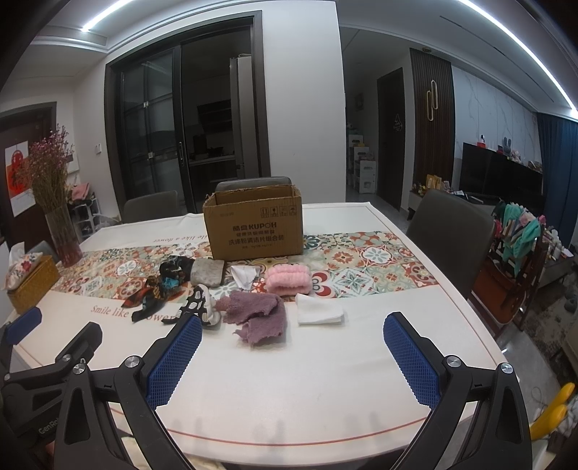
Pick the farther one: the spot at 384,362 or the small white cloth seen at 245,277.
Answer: the small white cloth seen at 245,277
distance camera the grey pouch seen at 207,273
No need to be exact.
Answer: around 48 cm
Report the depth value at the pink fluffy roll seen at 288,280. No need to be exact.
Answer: around 42 cm
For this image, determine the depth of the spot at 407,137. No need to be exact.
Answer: around 238 cm
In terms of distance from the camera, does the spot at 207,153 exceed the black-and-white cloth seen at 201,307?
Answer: yes
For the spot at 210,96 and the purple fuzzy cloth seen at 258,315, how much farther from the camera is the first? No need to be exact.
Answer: around 260 cm
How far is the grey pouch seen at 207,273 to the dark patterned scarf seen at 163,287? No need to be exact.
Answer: around 11 cm
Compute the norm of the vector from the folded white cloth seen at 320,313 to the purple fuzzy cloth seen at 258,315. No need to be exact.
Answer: around 10 cm
